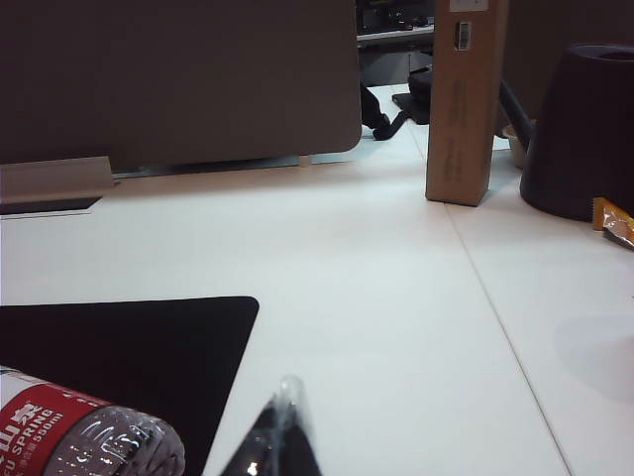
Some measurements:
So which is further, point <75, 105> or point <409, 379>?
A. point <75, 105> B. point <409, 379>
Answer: A
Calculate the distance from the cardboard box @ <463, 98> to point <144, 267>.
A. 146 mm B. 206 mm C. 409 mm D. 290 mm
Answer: C
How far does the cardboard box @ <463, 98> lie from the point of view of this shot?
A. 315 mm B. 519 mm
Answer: B
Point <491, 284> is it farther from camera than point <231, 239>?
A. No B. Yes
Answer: A
